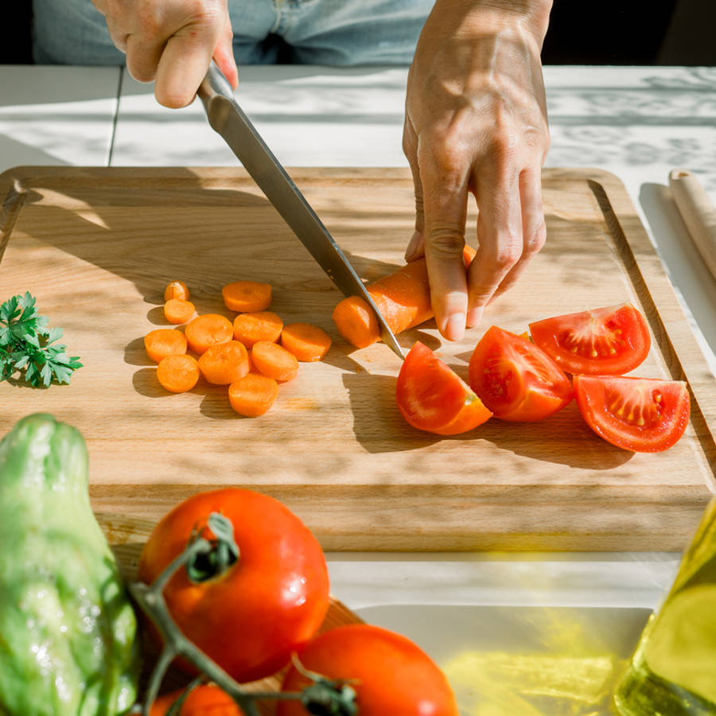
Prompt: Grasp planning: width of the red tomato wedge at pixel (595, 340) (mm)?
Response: 33mm

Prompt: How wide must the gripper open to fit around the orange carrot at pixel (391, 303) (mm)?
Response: 29mm

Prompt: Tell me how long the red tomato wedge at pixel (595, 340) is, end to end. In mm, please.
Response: 60mm

